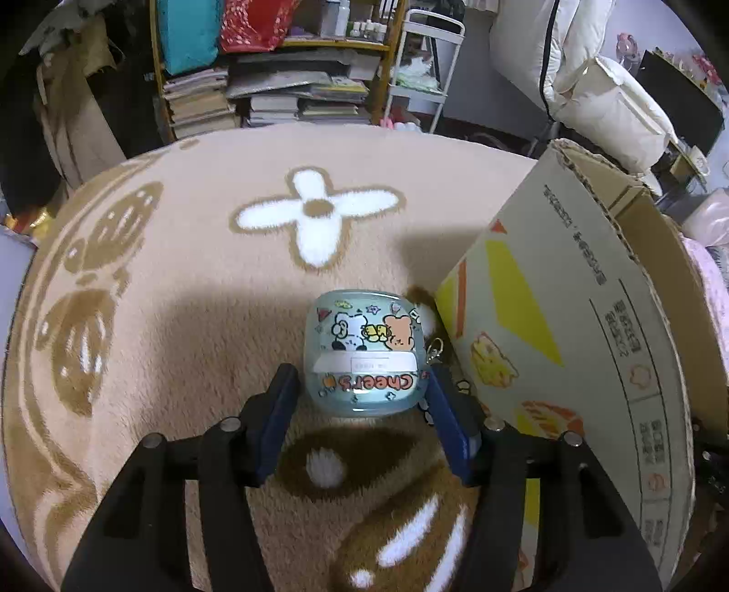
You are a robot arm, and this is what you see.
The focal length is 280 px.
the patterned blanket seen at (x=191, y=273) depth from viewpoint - 14.6 cm
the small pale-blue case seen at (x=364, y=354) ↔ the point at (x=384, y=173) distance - 16.7 cm
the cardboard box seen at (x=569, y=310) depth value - 7.1 cm
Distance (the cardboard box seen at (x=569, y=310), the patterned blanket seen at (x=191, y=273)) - 18.4 cm
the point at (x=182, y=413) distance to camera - 10.8 cm
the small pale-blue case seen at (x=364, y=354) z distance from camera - 10.8 cm
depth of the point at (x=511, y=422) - 10.5 cm
